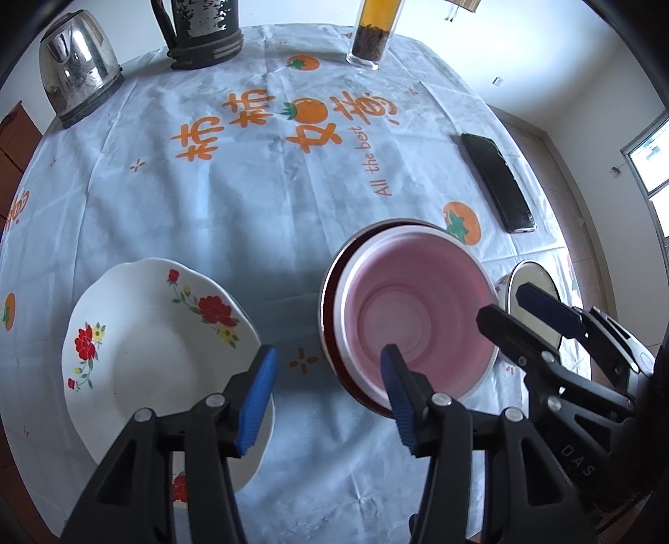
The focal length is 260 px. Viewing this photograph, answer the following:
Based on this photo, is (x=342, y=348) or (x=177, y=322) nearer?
(x=342, y=348)

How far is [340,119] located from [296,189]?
0.407 ft

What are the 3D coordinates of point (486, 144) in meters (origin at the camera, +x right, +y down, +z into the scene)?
(0.241, -0.214, 0.287)

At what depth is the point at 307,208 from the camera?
0.22m

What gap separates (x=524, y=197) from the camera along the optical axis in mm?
275

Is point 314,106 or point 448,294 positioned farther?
point 314,106

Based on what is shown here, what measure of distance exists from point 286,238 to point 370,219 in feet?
0.26

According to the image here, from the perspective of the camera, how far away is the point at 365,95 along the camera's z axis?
0.924 ft

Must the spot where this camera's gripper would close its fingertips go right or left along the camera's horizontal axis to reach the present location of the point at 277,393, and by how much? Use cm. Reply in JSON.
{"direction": "left", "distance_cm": 3.7}

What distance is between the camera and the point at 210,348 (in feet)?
0.51

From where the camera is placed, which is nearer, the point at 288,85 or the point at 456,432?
the point at 456,432

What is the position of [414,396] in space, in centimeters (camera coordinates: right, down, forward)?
(3.0, 3.9, 7.9)

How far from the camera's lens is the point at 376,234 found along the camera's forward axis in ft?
0.50

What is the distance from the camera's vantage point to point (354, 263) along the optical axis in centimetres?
14.3

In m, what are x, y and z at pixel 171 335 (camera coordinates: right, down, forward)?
(-0.113, 0.036, 0.159)

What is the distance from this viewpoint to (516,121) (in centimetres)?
178.5

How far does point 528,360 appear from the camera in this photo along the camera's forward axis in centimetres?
8.9

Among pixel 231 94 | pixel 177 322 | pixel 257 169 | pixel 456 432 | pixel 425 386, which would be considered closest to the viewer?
pixel 456 432

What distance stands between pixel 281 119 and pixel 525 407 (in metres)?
0.44

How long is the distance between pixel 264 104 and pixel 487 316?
0.32 meters

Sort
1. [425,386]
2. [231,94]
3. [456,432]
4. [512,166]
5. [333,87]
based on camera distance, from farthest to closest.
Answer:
[512,166]
[333,87]
[231,94]
[425,386]
[456,432]

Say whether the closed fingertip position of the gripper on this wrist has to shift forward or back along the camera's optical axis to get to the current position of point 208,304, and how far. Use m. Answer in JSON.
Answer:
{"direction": "forward", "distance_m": 0.019}

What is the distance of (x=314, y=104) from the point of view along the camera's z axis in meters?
0.26

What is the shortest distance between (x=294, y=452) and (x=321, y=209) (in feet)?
0.68

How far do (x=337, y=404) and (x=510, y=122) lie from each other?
3.18 meters

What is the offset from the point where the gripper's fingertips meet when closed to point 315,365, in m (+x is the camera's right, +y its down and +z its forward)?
(-0.009, 0.025, 0.057)

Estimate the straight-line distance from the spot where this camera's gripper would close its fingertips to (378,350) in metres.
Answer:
0.06
